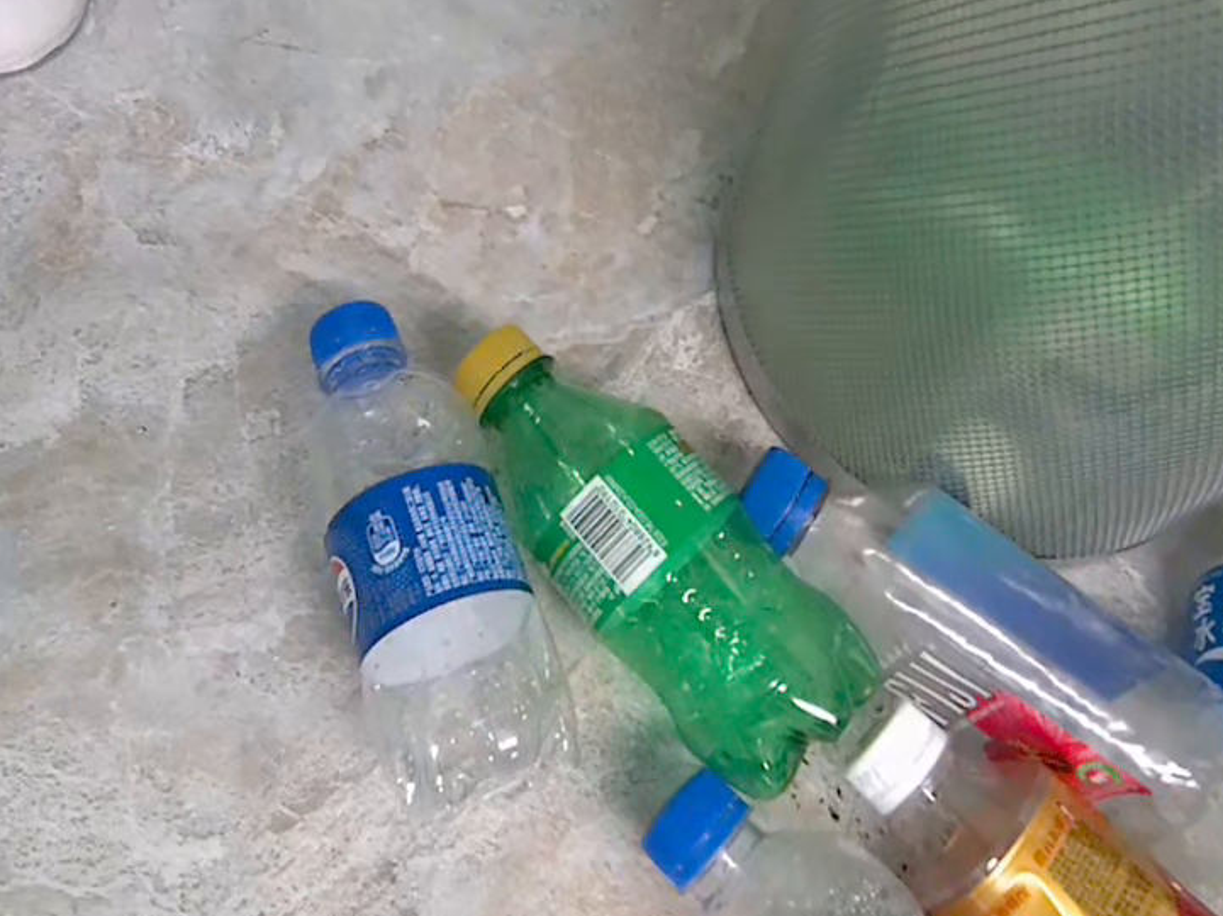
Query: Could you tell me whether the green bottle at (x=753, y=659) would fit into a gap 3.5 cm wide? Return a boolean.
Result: false
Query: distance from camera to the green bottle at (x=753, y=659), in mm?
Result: around 338 mm
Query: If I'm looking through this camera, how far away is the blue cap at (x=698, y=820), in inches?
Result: around 12.8 in
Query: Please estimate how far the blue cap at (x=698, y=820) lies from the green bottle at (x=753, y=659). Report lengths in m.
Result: around 0.046 m
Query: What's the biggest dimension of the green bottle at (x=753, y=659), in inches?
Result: around 6.1 in
